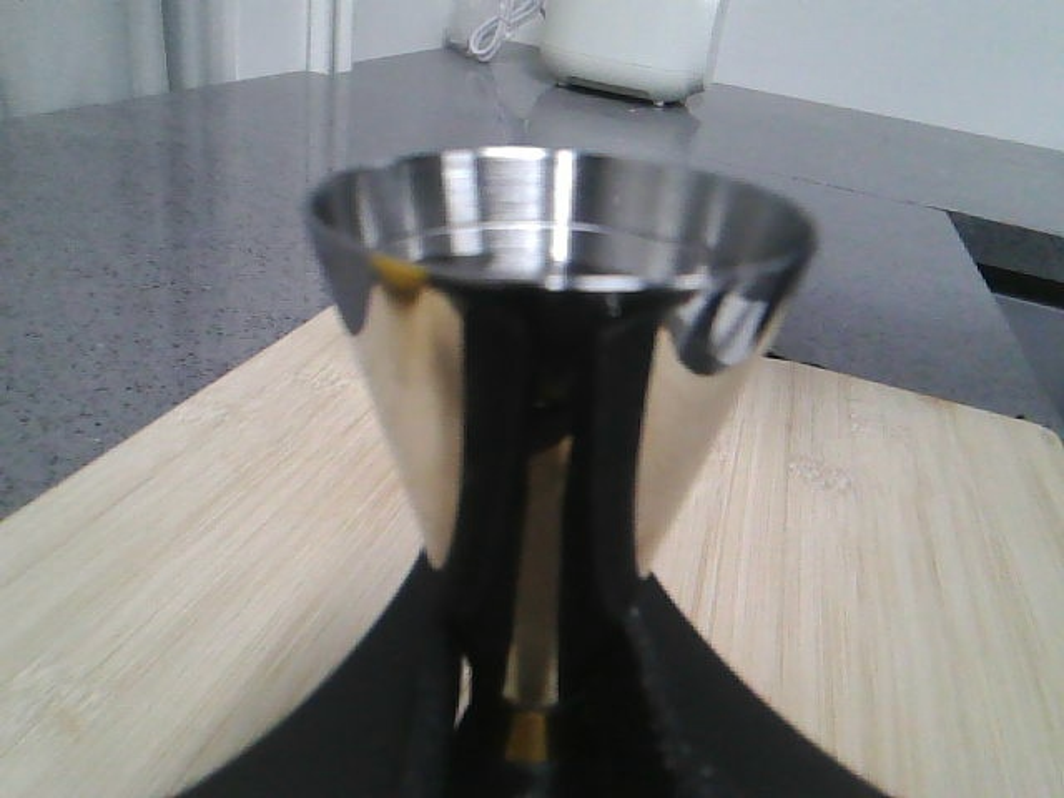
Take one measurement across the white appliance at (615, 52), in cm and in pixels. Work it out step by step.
Actual size ≈ 20.4 cm
Edge pixels: (541, 52), (714, 52)
Size in pixels = 714 − 541 = 173 px
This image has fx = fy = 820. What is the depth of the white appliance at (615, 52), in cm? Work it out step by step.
Depth = focal length × actual size / size in pixels = 820 × 20.4 / 173 = 96.7 cm
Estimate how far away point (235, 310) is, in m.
0.349
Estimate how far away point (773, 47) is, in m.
1.183
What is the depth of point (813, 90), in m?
1.193
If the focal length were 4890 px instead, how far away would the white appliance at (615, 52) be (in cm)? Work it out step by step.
Depth = focal length × actual size / size in pixels = 4890 × 20.4 / 173 = 576.6 cm
